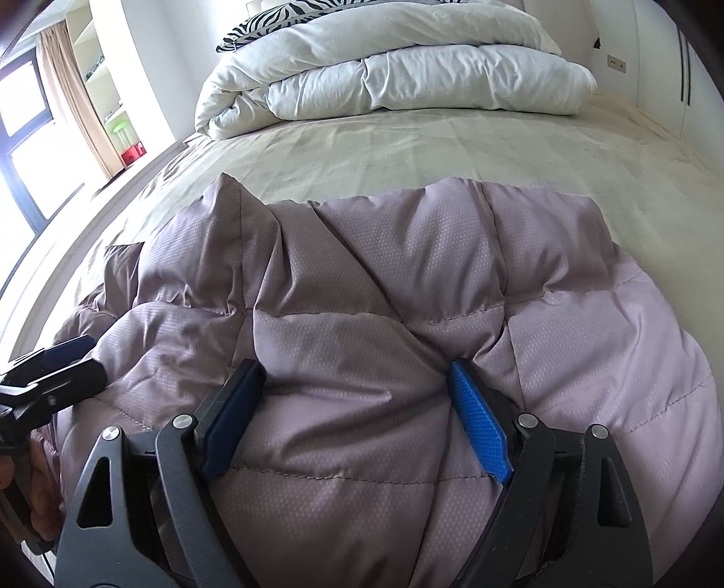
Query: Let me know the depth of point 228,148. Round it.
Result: Point 228,148 sits about 52 centimetres away.
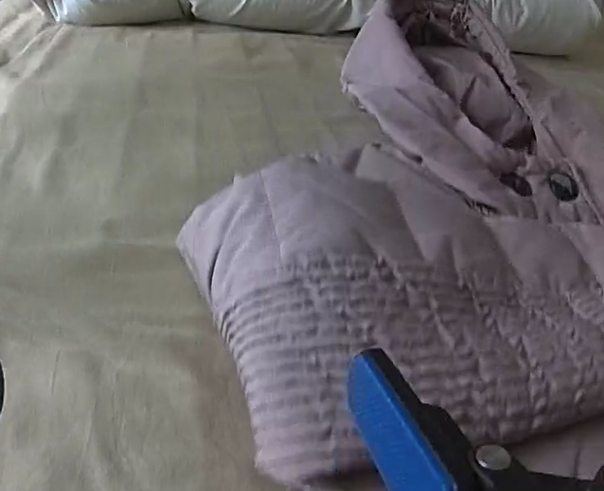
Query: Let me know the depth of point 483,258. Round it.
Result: Point 483,258 sits about 26 centimetres away.
